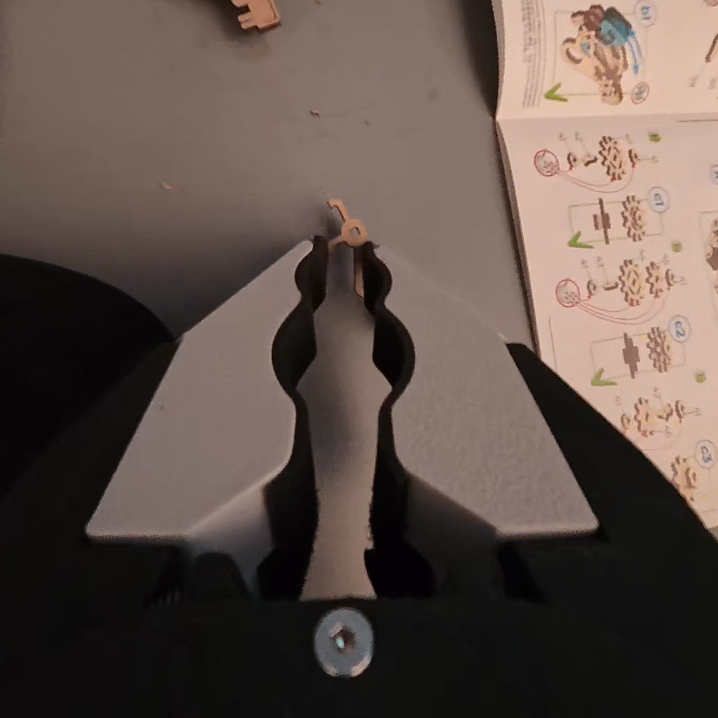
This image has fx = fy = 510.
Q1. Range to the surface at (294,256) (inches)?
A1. roughly 4.7 inches

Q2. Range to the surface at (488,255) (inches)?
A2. roughly 6.8 inches

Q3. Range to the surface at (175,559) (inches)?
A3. roughly 2.6 inches

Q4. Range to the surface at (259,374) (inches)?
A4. roughly 3.5 inches

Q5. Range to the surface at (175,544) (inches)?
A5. roughly 2.6 inches

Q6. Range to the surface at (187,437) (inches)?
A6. roughly 3.1 inches

